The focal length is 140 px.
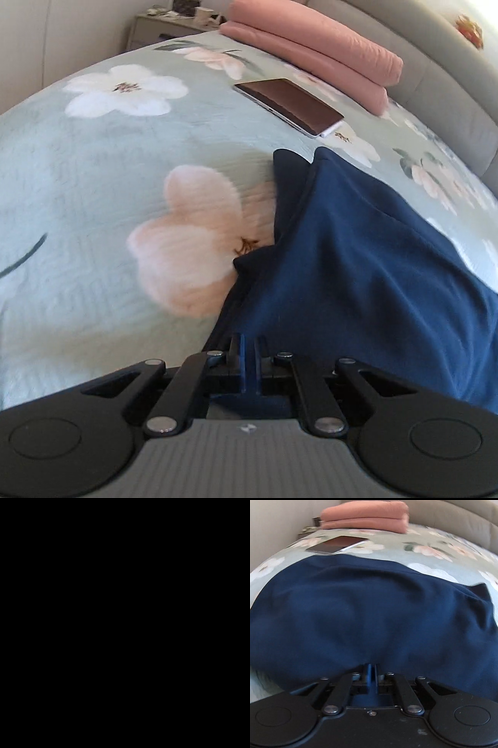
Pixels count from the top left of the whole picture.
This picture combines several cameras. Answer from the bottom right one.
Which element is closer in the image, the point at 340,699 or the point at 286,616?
the point at 340,699

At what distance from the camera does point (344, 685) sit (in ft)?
0.242

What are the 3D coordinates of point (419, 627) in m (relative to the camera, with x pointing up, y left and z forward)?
(-0.003, -0.046, 0.138)

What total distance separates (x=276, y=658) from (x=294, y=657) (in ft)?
0.078

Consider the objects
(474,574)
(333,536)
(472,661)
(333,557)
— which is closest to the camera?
(472,661)

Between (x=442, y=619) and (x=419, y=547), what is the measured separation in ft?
1.561

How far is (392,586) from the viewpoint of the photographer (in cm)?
16.5

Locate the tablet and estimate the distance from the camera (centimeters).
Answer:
(337, 544), 47.1 centimeters

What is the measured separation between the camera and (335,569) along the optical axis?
19.5 centimetres

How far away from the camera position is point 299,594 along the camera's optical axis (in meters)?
0.167

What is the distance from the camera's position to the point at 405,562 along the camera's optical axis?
377 millimetres

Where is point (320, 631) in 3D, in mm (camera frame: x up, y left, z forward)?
(-7, 52, 131)

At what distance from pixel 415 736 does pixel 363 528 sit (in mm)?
934

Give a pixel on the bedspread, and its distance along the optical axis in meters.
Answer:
(438, 557), 0.440 meters

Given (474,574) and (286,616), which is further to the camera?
(474,574)

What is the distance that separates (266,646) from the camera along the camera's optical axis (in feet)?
0.398

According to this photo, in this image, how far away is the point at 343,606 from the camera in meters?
0.148

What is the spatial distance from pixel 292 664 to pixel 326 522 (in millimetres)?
976

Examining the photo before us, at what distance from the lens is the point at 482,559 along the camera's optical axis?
0.564 metres
